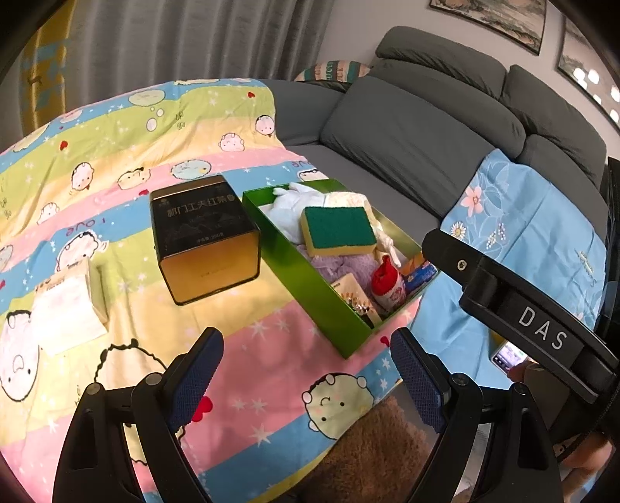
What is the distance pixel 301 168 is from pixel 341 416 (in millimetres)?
565

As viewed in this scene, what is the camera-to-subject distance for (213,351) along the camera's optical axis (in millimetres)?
98

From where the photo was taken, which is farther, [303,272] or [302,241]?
[302,241]

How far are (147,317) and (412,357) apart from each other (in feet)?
0.981

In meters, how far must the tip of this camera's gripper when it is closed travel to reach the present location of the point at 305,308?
0.172

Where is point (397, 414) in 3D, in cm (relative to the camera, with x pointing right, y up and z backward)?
(10.6, -17.6, -22.7)

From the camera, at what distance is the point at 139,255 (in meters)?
0.310

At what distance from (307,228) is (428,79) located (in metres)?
0.870

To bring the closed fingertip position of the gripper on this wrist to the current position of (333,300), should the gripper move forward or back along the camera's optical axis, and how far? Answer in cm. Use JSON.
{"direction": "forward", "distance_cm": 12.0}

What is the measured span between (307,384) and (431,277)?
0.217 m

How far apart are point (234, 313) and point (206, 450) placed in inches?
6.77

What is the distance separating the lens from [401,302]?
277 millimetres

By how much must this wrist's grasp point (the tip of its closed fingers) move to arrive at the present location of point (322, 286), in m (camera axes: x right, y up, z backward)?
(0.017, 0.011, -0.125)

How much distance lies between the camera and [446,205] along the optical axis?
23.85 inches

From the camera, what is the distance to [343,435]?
0.695 feet

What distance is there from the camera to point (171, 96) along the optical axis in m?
0.460

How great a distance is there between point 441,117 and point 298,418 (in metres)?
0.895

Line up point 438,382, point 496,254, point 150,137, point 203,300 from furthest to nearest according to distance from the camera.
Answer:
point 496,254 > point 150,137 > point 203,300 > point 438,382

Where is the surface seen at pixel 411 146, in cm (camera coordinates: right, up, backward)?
(32.6, 37.3, -63.5)

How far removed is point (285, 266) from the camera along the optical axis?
305 mm

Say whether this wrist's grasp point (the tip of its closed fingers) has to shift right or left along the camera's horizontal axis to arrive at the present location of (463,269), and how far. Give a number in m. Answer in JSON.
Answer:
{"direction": "right", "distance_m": 0.070}

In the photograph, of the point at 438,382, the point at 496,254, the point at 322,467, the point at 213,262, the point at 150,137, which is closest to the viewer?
the point at 438,382

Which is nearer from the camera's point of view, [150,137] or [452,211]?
[150,137]

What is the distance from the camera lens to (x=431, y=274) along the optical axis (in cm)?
30.3

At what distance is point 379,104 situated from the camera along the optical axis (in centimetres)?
67.6

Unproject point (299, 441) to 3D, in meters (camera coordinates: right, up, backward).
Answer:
(-0.009, -0.182, -0.197)
